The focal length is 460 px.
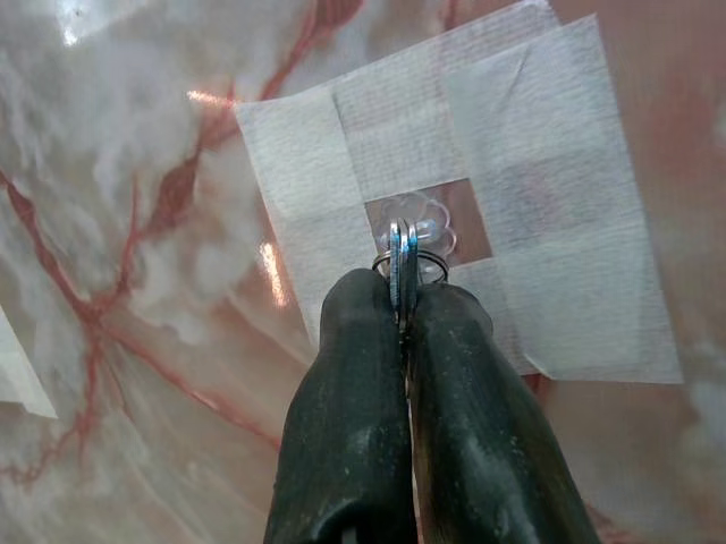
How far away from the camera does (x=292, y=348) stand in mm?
162

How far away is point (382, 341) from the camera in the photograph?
0.244ft

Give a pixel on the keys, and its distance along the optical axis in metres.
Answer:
[397,262], 0.099 metres

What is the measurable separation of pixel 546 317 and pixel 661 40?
0.217 ft

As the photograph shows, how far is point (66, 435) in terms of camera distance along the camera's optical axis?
0.862 feet

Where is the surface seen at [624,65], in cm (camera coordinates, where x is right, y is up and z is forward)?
(5.4, 4.4, 9.7)

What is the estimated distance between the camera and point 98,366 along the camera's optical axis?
22.4cm

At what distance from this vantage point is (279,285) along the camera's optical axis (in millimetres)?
156

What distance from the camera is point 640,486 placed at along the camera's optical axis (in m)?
0.123

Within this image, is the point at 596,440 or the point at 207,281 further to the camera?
the point at 207,281

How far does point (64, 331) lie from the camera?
22.8 centimetres

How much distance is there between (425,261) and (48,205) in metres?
0.178

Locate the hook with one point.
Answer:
(416, 215)

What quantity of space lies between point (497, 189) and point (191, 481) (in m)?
0.198

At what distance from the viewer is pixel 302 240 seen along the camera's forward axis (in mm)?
146

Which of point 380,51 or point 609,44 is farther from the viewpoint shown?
point 380,51

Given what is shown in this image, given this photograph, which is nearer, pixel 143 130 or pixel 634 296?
pixel 634 296

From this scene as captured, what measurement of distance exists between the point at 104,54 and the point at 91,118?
0.025m

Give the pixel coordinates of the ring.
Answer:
[433, 269]

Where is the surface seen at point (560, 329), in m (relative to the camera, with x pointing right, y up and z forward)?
(0.049, -0.015, 0.119)
